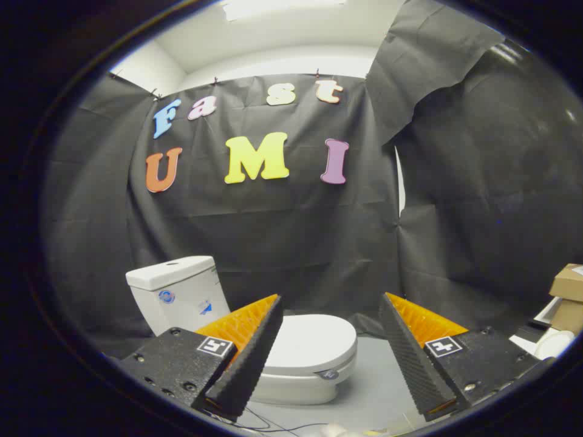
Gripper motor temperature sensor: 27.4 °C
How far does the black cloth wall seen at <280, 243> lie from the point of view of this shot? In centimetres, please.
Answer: About 117.6cm
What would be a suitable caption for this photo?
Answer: A two-fingered gripper faces a white toilet in front of a dark backdrop decorated with colourful letters.
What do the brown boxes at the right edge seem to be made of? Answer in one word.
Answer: Cardboard
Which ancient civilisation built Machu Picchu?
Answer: The Inca
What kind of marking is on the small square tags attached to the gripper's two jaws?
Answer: They carry black-and-white printed marks that look like fiducial tags.
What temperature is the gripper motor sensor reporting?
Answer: The gripper motor sensor is reporting 27.4 °C.
